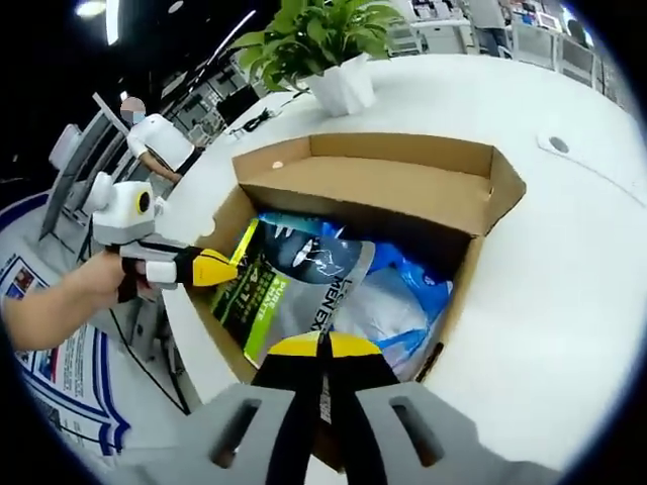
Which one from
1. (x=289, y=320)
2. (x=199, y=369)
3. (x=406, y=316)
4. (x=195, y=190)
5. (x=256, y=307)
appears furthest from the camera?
(x=195, y=190)

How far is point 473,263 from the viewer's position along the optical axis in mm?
91

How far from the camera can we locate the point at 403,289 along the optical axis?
0.436 feet

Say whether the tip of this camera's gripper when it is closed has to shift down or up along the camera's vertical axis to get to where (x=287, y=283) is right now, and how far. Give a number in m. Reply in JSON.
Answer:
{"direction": "up", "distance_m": 0.021}

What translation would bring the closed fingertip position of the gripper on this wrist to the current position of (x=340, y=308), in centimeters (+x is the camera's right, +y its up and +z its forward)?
(-0.1, 0.7, 1.4)

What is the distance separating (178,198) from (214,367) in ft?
3.124

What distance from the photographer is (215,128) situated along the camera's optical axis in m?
4.532

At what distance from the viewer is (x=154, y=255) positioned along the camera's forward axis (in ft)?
0.519

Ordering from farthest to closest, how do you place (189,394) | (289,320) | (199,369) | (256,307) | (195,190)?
1. (189,394)
2. (195,190)
3. (199,369)
4. (256,307)
5. (289,320)

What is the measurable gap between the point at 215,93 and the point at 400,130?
21.711 feet

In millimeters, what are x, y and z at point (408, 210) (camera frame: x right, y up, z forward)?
(56, 19, 134)

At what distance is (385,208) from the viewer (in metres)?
0.140

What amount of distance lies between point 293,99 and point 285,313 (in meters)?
0.917

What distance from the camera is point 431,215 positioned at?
0.124 m

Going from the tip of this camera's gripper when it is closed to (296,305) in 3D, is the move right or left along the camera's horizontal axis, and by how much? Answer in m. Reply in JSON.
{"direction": "left", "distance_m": 0.032}

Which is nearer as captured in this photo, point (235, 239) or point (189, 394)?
point (235, 239)

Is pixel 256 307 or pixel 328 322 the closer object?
pixel 328 322

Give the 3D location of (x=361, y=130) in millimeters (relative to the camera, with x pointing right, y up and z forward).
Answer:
(72, 214, 377)

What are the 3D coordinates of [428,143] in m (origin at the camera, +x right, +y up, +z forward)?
(0.127, 0.118, 0.222)

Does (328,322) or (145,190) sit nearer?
(328,322)

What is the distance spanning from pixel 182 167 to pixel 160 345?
1.635 meters

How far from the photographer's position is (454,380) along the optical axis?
12.4 cm

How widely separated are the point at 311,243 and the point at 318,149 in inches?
9.20

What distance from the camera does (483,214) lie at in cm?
11.7

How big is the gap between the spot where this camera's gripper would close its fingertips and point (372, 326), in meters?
0.020

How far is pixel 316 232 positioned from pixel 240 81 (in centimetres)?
682.8

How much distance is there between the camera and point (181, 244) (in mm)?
213
